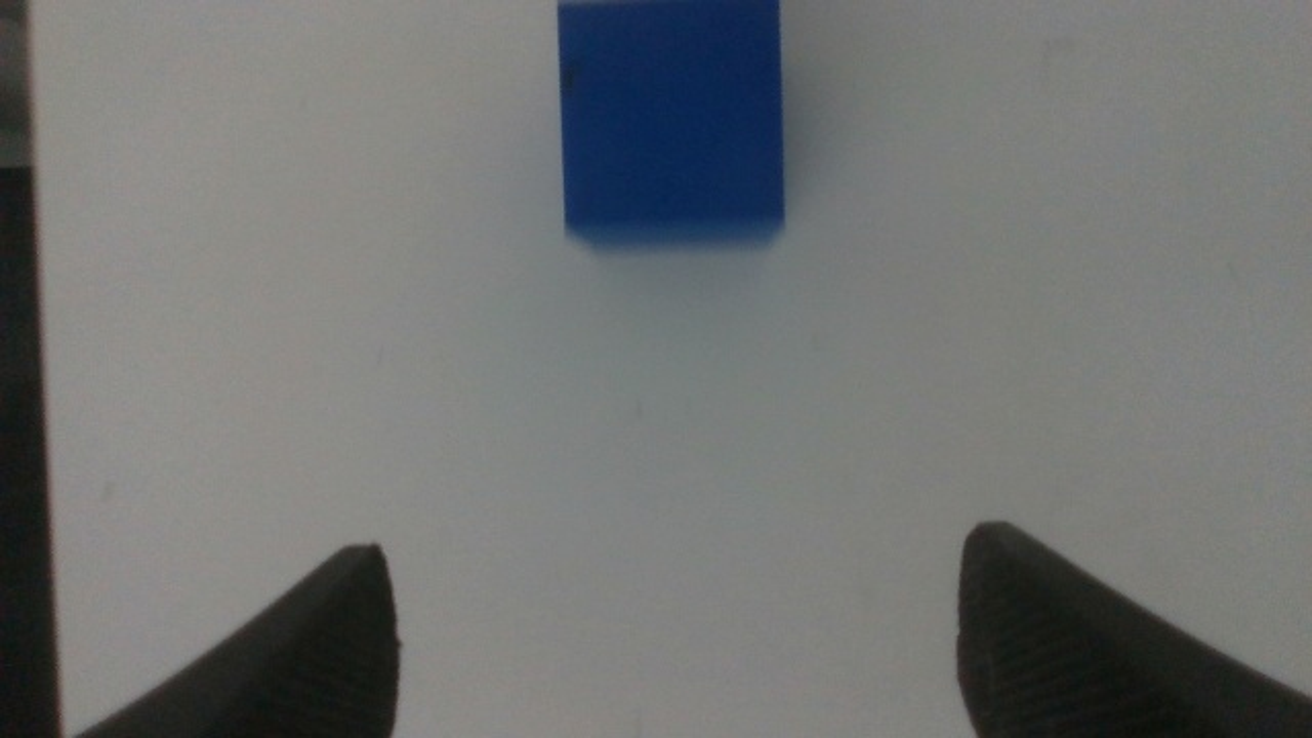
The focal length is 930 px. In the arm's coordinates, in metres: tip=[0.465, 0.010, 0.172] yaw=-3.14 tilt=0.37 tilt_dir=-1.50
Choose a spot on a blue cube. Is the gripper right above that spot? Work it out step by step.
Blue cube: at (673, 119)
Spot straight below the gripper: (687, 481)
Error right in the image ≈ -0.001 m
Error up in the image ≈ 0.089 m
Image right, in the arm's axes = (cos(yaw), sin(yaw)) = (cos(-3.14), sin(-3.14)) = (-1.000, -0.002)
Image up, in the arm's axes = (-sin(yaw), cos(yaw)) = (0.002, -1.000)
Move = error right · image right + error up · image up = -0.001 · (-1.000, -0.002) + 0.089 · (0.002, -1.000) = (0.001, -0.089) m
Target = tip + move = (0.465, 0.010) + (0.001, -0.089) = (0.466, -0.079) m
Length of the move = √(0.001² + (-0.089)²) = 0.089 m
Lined up (within 0.02 m)? 0.089 ≥ 0.02, so no
